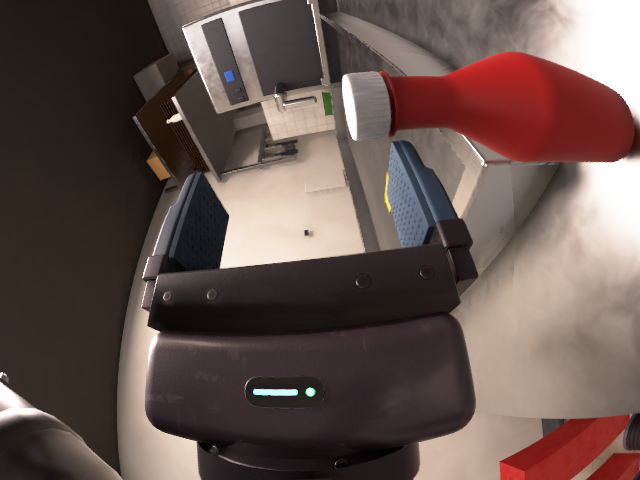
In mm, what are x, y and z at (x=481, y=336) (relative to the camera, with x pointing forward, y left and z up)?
(389, -316, -189)

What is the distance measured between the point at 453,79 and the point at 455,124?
2.3cm

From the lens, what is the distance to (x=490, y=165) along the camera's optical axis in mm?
172

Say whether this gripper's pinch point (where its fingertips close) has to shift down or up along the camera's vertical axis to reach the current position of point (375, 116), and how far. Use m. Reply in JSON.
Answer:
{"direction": "up", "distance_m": 0.022}

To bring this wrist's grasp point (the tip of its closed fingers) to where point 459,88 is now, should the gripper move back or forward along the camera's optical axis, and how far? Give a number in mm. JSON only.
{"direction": "back", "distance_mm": 38}

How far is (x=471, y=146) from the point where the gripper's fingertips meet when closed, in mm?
170

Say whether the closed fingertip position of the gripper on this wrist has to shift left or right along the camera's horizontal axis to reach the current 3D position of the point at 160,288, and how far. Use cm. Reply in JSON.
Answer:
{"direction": "left", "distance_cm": 4.3}

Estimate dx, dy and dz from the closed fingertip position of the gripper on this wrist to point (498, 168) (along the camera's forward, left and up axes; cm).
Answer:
(4.7, -16.9, 3.2)

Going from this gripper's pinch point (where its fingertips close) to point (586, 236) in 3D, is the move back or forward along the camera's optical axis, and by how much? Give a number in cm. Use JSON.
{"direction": "forward", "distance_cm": 1.9}

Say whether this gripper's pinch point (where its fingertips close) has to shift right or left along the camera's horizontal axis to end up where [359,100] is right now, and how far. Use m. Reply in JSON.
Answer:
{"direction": "right", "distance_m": 0.027}

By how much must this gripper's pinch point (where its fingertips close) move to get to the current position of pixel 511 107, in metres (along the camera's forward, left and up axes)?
(-0.046, -0.102, 0.032)

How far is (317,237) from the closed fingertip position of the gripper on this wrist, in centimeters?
167.2

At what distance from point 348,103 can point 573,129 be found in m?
0.13

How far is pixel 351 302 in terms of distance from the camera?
0.06 m

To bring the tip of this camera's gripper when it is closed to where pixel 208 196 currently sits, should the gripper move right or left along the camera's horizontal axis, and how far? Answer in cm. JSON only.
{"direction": "left", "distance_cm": 4.7}

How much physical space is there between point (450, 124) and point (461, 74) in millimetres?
28

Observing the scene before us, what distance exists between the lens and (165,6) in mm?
1784

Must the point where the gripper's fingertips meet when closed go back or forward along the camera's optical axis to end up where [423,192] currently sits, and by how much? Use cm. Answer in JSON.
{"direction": "back", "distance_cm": 4.0}

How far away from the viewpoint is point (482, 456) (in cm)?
80.7

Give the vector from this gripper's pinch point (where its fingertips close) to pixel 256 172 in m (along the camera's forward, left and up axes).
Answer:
(2.202, 0.615, 0.634)
